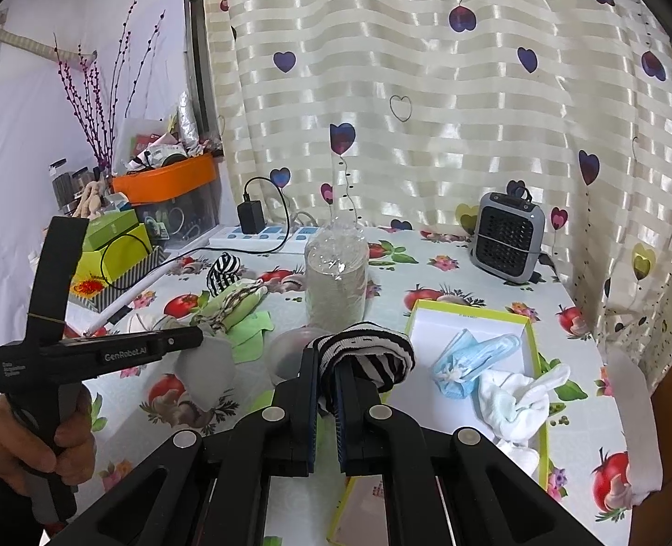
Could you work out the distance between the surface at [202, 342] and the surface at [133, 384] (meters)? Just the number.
0.163

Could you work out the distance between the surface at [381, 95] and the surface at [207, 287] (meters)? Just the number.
0.467

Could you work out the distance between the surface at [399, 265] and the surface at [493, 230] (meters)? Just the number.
0.174

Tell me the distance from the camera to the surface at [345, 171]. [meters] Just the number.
0.564

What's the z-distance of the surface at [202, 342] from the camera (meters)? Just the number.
0.231

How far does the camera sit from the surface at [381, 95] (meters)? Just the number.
0.443

